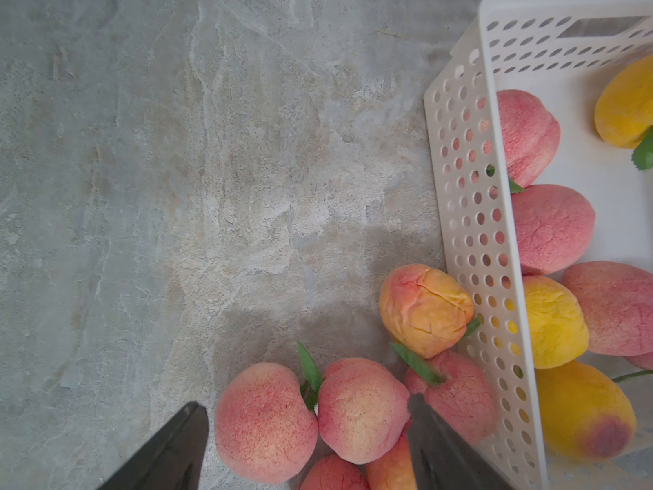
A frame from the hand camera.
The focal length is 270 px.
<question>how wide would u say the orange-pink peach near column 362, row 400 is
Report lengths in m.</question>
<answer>0.059m.</answer>
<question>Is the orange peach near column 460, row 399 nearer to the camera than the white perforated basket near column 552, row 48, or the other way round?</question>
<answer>The orange peach.</answer>
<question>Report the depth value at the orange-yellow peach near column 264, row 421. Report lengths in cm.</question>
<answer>16.9cm.</answer>
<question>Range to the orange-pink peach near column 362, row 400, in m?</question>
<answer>0.179m.</answer>
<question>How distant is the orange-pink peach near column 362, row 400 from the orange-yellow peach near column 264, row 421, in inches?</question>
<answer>2.5in.</answer>
